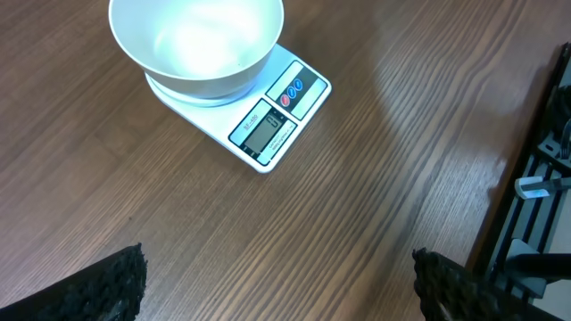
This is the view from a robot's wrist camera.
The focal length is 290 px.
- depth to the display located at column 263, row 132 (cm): 33.8
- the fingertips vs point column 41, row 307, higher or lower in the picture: higher
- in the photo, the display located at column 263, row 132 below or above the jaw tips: above
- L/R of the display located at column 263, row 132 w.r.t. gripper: left
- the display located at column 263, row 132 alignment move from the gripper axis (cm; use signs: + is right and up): -2.6, -4.7
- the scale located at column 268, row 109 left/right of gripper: left
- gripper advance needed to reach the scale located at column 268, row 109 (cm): 26.8
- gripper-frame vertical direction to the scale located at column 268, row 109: down
